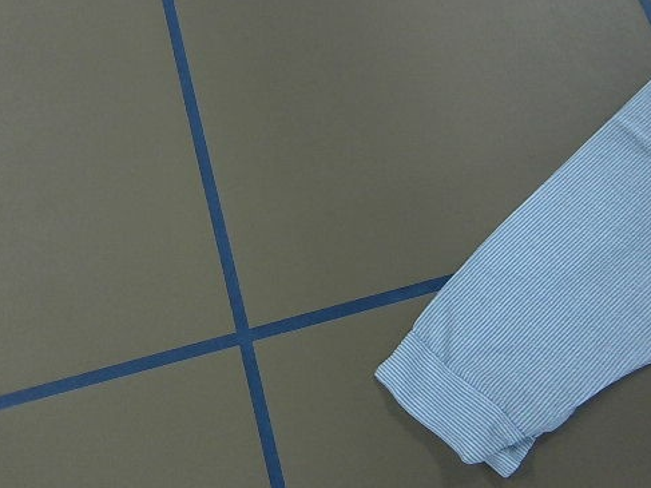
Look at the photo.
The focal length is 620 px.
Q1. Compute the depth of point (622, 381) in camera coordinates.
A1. About 0.460 m.

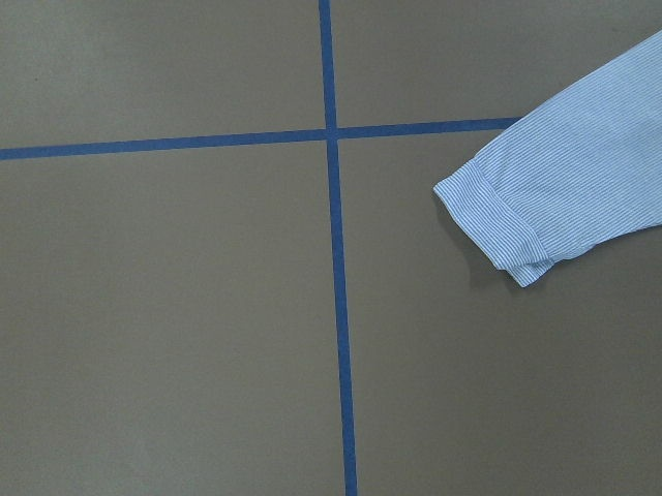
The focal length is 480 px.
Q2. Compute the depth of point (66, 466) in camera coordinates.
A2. About 0.413 m.

